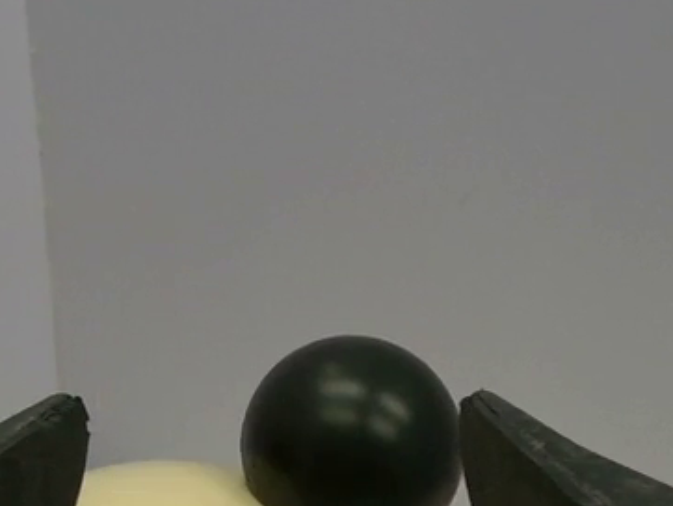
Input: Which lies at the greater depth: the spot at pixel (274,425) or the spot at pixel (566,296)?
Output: The spot at pixel (566,296).
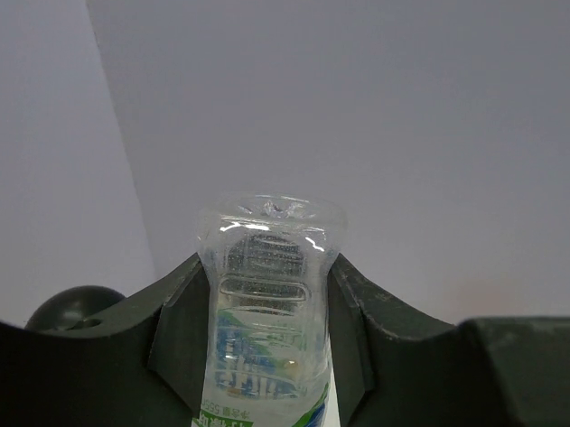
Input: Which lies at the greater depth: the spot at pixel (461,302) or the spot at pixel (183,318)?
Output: The spot at pixel (461,302).
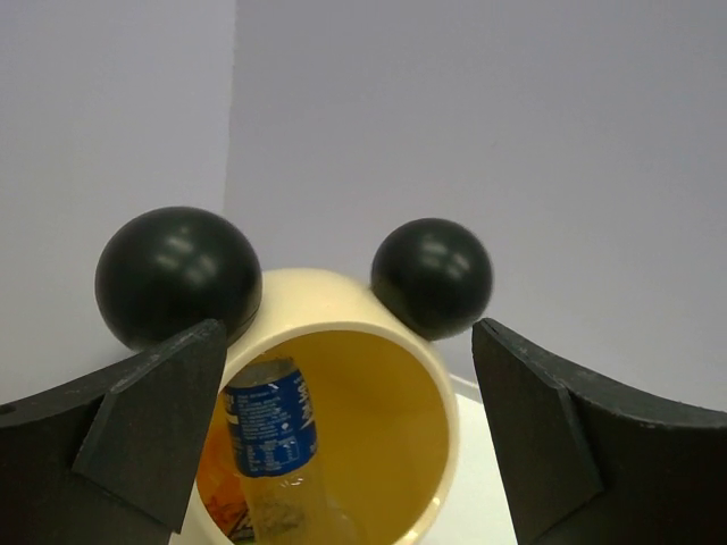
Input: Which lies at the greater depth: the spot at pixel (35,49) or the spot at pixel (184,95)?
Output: The spot at pixel (184,95).
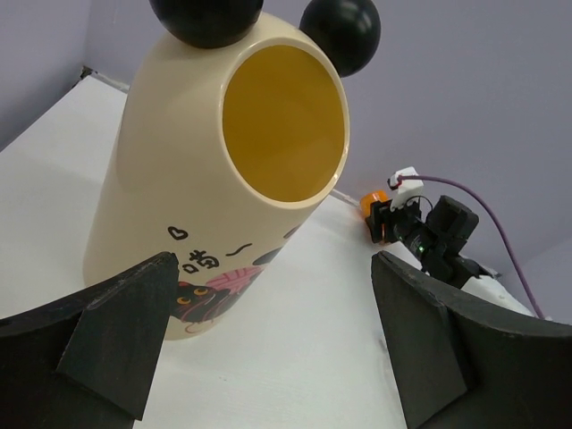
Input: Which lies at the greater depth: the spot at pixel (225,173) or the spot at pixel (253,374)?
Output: The spot at pixel (253,374).
